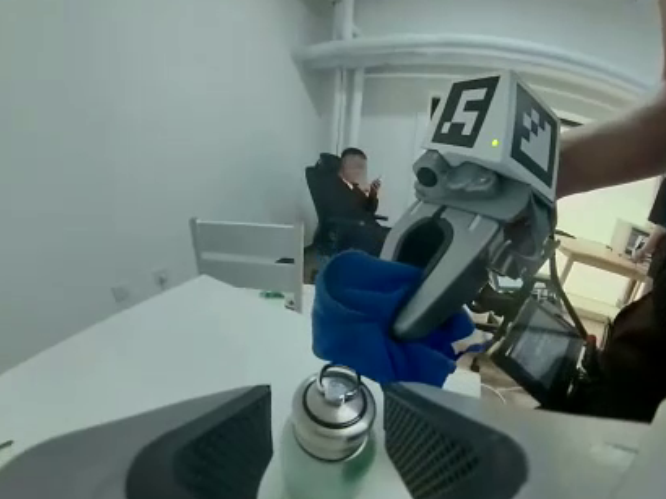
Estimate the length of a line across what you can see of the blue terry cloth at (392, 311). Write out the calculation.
Actual size ≈ 8.4 cm
Edges: (365, 376), (411, 267)
Size in pixels = √((411 - 365)² + (376 - 267)²) = 118 px
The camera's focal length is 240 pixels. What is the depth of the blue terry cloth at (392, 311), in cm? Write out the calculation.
Depth = focal length × actual size / size in pixels = 240 × 8.4 / 118 = 17.1 cm
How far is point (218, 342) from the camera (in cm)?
35.3
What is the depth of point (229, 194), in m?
1.63
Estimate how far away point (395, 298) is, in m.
0.16
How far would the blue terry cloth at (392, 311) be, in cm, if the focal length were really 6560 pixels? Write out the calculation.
Depth = focal length × actual size / size in pixels = 6560 × 8.4 / 118 = 467.0 cm
